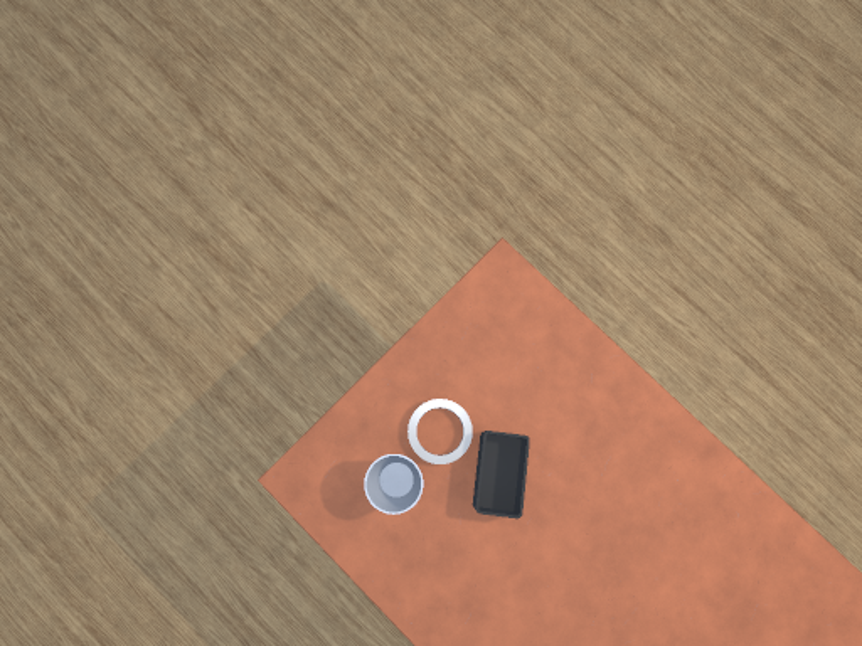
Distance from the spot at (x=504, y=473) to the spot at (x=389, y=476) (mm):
184 millimeters
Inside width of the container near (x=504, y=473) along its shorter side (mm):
62 millimeters
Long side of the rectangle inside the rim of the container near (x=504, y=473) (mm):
116 millimeters
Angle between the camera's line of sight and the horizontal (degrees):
80°
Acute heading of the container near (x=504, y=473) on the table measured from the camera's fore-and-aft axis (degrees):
4°
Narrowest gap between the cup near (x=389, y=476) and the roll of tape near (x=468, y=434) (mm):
19 millimeters
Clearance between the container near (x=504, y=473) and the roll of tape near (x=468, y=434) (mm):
14 millimeters
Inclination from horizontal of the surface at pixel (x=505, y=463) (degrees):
0°
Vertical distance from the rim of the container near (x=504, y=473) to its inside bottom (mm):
62 millimeters
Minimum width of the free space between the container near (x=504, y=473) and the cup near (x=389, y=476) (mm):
86 millimeters
